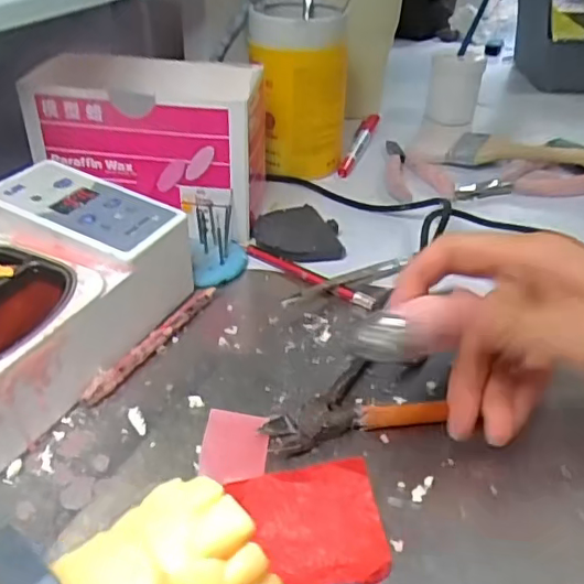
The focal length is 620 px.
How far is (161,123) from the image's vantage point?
0.41 m

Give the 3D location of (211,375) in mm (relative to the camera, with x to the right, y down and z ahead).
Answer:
(-45, 46, 342)

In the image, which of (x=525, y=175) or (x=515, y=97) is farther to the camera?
(x=515, y=97)

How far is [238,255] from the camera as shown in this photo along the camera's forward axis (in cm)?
43.1

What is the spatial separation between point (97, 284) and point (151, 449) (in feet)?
0.29

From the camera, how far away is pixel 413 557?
0.26 m

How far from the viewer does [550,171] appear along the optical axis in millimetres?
559

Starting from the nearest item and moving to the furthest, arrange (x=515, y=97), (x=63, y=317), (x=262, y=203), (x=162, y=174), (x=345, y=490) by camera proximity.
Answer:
(x=345, y=490)
(x=63, y=317)
(x=162, y=174)
(x=262, y=203)
(x=515, y=97)

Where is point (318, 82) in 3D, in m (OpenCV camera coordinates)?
(0.022, -0.170, 0.505)

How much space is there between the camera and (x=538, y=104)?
751 millimetres

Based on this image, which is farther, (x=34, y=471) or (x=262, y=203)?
(x=262, y=203)

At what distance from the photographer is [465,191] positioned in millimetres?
532

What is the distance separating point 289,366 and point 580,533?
0.539 feet

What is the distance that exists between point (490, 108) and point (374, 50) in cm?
21.6

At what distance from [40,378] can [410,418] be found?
0.18 m

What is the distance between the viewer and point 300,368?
1.158 ft

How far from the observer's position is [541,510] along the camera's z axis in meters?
0.28

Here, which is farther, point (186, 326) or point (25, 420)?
point (186, 326)

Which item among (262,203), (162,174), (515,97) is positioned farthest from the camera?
(515,97)

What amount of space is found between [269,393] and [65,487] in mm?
110

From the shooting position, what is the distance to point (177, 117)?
40.4 centimetres

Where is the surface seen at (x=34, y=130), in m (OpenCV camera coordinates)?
(-0.176, -0.110, 0.425)

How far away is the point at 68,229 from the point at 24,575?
28.4 centimetres
